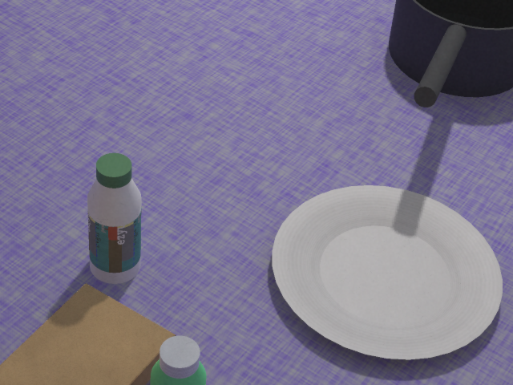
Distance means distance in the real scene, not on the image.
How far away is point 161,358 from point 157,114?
0.410 m

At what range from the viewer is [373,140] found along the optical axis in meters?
1.132

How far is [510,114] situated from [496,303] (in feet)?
0.987

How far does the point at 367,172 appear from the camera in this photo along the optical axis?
1.095 metres

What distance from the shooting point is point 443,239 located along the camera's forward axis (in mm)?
1021

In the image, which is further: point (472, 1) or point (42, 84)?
point (472, 1)

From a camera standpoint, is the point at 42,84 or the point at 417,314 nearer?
the point at 417,314

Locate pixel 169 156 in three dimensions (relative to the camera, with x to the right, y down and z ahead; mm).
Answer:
(-90, -38, 1087)

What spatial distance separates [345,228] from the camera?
3.367 feet

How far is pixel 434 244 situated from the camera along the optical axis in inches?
40.18

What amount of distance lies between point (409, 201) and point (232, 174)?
18.1 centimetres

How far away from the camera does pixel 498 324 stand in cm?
96.2

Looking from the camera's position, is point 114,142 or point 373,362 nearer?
point 373,362

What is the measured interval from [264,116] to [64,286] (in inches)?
12.39

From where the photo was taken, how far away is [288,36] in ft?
4.120

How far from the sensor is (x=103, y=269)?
3.103ft

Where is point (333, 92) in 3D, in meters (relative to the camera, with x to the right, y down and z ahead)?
(0.086, -0.112, 1.186)
